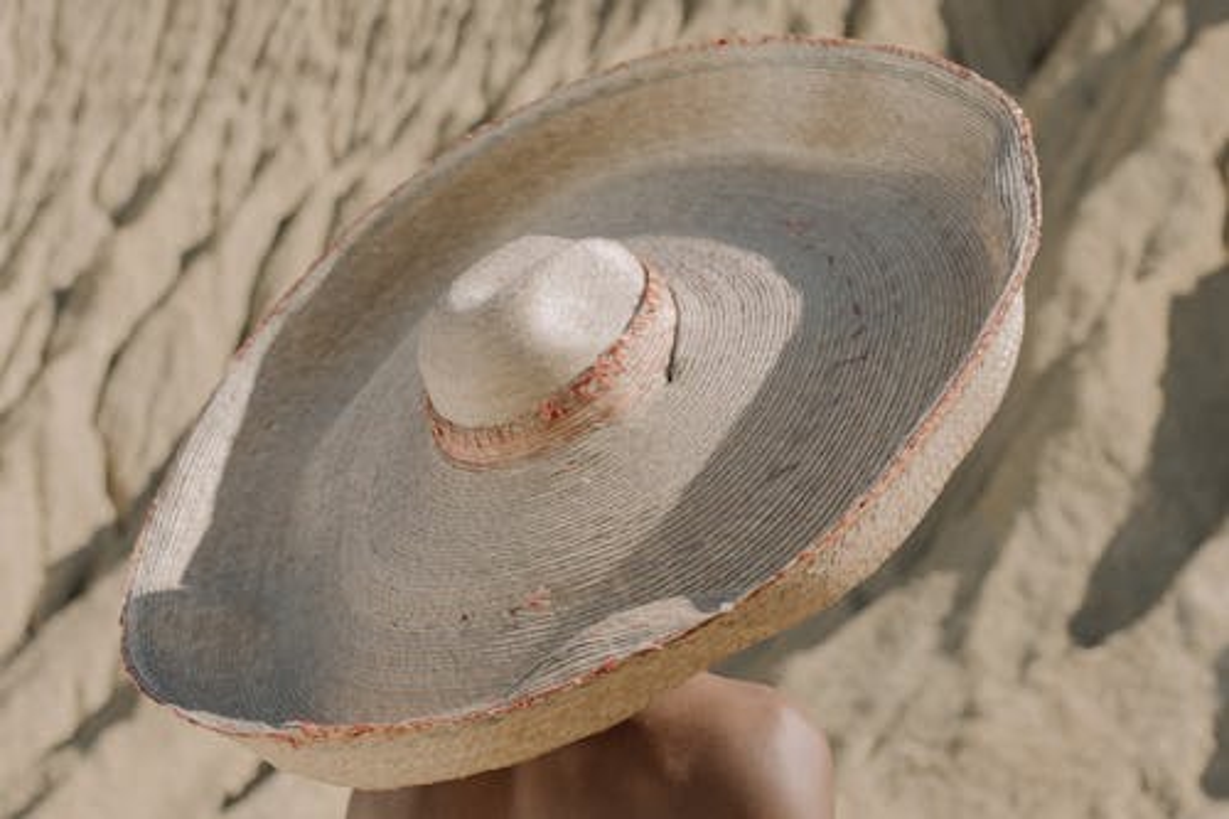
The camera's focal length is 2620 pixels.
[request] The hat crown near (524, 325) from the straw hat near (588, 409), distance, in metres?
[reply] Somewhere around 0.07 m.
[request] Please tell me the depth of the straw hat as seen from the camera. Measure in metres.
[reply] Close to 1.69 m.
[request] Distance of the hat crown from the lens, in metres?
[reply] Close to 1.67 m.
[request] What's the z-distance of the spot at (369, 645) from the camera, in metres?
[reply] Around 1.74 m.
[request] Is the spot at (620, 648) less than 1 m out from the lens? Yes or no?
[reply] No.
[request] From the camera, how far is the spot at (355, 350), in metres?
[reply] Estimated at 2.04 m.
